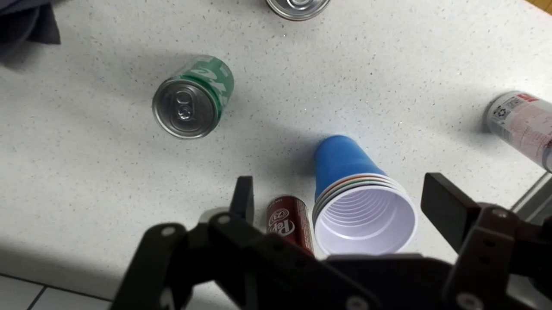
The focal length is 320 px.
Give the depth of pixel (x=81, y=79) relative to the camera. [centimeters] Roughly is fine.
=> From the viewpoint of this photo, pixel (x=81, y=79) is 36 centimeters away.
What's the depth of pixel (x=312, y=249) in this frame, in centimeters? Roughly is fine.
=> Pixel (x=312, y=249) is at a depth of 37 centimeters.
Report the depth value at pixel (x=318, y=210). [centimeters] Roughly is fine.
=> Pixel (x=318, y=210) sits 28 centimeters from the camera.
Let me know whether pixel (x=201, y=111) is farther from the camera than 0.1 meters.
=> Yes
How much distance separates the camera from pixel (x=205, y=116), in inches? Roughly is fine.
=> The depth of pixel (x=205, y=116) is 11 inches.
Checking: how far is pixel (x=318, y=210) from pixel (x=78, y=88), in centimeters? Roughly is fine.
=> In the real scene, pixel (x=318, y=210) and pixel (x=78, y=88) are separated by 31 centimeters, point to point.
